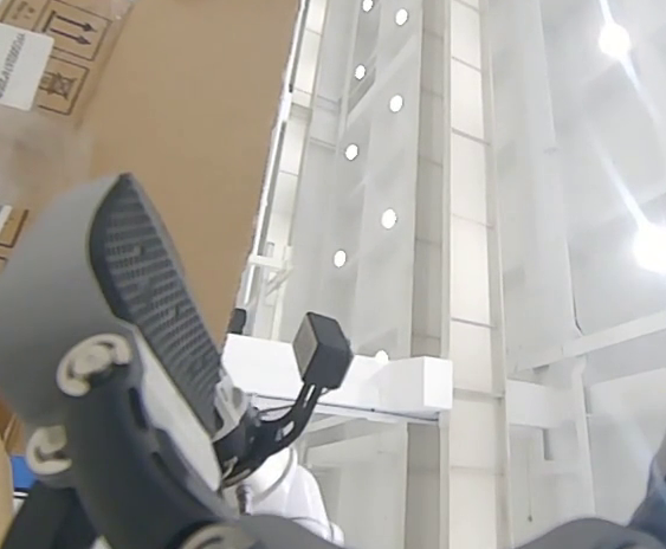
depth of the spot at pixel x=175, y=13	30.5 cm
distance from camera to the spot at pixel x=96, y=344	8.9 cm
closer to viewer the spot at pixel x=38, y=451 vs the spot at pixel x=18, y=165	the spot at pixel x=38, y=451
